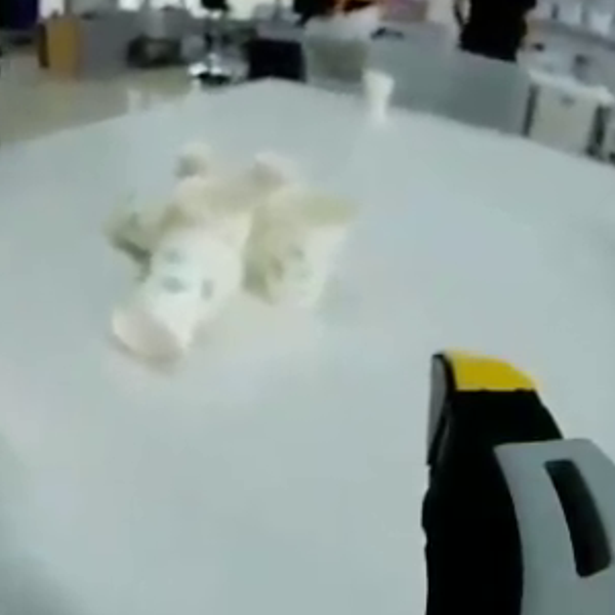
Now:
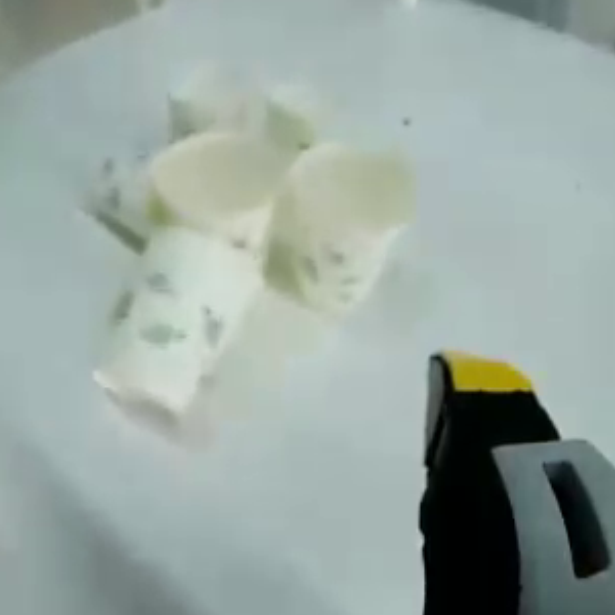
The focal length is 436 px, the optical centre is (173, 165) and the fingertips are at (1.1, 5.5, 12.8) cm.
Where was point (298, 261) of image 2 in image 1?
[267, 266]
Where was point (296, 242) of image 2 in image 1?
[266, 254]
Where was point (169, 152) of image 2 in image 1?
[180, 184]
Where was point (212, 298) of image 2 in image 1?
[208, 269]
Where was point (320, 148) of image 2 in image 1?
[291, 188]
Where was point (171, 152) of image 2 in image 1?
[182, 184]
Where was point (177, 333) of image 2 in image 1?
[183, 285]
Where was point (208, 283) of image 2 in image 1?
[205, 259]
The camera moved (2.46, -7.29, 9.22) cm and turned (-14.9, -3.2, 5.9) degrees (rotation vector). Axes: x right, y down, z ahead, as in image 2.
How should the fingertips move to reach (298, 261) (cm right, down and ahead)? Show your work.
In image 1: (267, 266)
Lens distortion: small
Without the rotation = (267, 266) rotated by (14.9, 3.2, -5.9) degrees = (294, 140)
Shift in y = 140 − 261 = -121 px
Pixels from centre = 140 − 165 = -25 px
Depth = (focal length × move down − pixels from centre × move ahead) ÷ shift = (436 × (-7.29) − (-25) × 9.22) ÷ (-121) = (-3178.44 − (-230.5)) ÷ (-121) = -2947.94 ÷ (-121) = 24.4 cm
Right of the camera ≈ 7.3 cm
Down from the camera ≈ 5.6 cm
Offset = (right, down, depth) − fingertips = (7.3, 5.6, 24.4) − (1.1, 5.5, 12.8) = (6.2, 0.1, 11.6) cm
Would closing now pinch that exact spot? no
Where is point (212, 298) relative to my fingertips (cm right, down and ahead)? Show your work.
In image 1: (208, 269)
Lens distortion: small
Without the rotation = (208, 269) rotated by (14.9, 3.2, -5.9) degrees = (236, 149)
Shift in y = 149 − 298 = -149 px
Pixels from centre = 149 − 165 = -16 px
Depth = (focal length × move down − pixels from centre × move ahead) ÷ shift = (436 × (-7.29) − (-16) × 9.22) ÷ (-149) = (-3178.44 − (-147.52)) ÷ (-149) = -3030.92 ÷ (-149) = 20.3 cm
Right of the camera ≈ 1.9 cm
Down from the camera ≈ 6.4 cm
Offset = (right, down, depth) − fingertips = (1.9, 6.4, 20.3) − (1.1, 5.5, 12.8) = (0.8, 0.9, 7.5) cm
Would closing now pinch that exact spot? no
